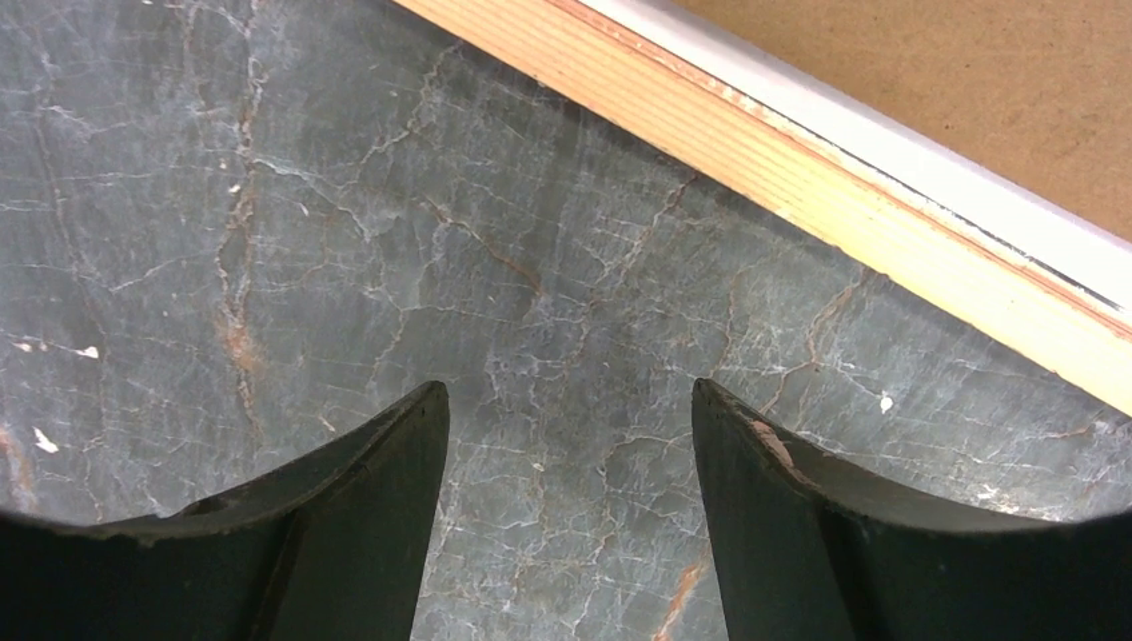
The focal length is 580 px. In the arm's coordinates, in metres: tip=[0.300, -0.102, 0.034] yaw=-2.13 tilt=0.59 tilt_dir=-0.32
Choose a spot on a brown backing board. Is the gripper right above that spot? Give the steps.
Brown backing board: pixel (1000, 74)
Going straight down, the gripper lands at: (581, 359)
Error right in the image ≈ 0.095 m
Error up in the image ≈ 0.076 m
Image right, in the arm's axes = (cos(yaw), sin(yaw)) = (cos(-2.13), sin(-2.13)) = (-0.531, -0.848)
Image up, in the arm's axes = (-sin(yaw), cos(yaw)) = (0.848, -0.531)
Move = error right × image right + error up × image up = 0.095 × (-0.531, -0.848) + 0.076 × (0.848, -0.531) = (0.014, -0.121) m
Goal = tip + move = (0.300, -0.102) + (0.014, -0.121) = (0.314, -0.223) m
Distance to move = √(0.014² + (-0.121)²) = 0.122 m
Lined up (within 0.02 m)? 0.122 ≥ 0.02, so no
